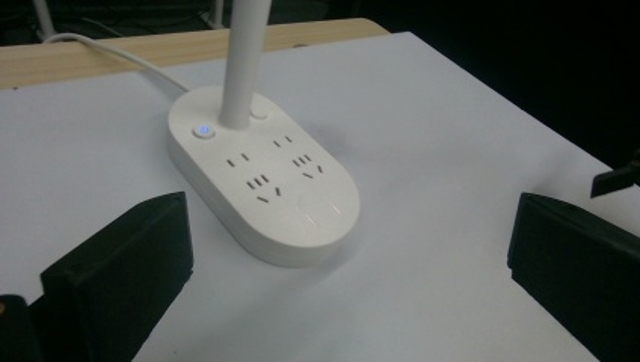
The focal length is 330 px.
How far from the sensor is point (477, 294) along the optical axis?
26.8 cm

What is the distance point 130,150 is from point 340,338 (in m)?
0.21

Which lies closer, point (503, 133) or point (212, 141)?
point (212, 141)

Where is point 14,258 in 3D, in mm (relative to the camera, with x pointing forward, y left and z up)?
(186, 175, -44)

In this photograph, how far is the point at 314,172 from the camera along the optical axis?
0.836 feet

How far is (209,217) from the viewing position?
0.24m

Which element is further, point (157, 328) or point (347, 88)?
point (347, 88)

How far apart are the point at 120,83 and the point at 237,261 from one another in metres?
0.21

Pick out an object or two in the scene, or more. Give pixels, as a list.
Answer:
- cord (113,52)

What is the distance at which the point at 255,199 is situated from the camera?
223 mm

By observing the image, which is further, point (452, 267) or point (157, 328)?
point (452, 267)

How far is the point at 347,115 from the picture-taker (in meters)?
0.37

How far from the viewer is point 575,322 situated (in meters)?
0.07

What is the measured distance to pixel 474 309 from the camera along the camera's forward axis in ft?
0.84

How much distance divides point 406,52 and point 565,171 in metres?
0.29

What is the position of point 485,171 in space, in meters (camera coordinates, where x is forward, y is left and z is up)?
(0.385, -0.195, 0.012)

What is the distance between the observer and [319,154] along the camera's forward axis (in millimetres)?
270

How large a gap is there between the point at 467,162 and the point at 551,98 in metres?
0.71
